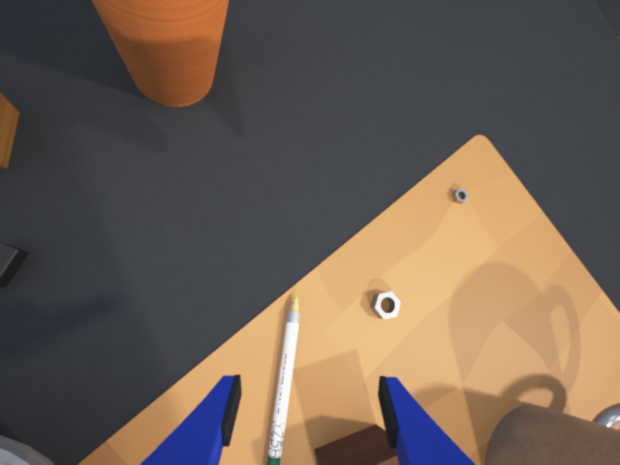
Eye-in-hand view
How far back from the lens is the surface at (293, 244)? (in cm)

23.8

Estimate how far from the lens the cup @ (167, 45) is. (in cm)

16.9

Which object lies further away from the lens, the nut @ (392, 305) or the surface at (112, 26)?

nut @ (392, 305)

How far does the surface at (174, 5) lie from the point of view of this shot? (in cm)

14.5

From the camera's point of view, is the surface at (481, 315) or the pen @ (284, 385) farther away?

surface at (481, 315)

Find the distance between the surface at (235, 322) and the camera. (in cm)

22.0

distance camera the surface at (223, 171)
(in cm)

23.5

